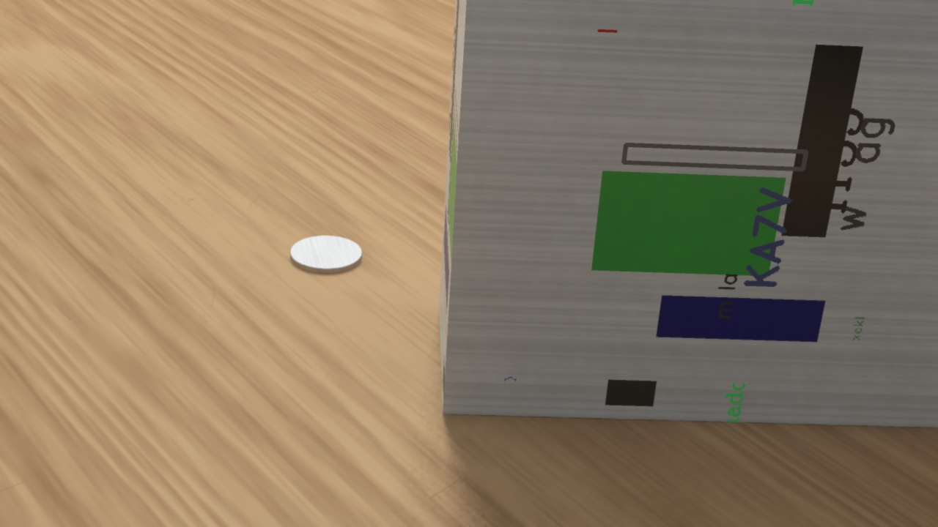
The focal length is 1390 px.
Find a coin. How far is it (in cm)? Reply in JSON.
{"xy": [325, 254], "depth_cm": 45.6}
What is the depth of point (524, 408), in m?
0.38
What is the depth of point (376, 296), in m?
0.44
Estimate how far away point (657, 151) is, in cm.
34.5
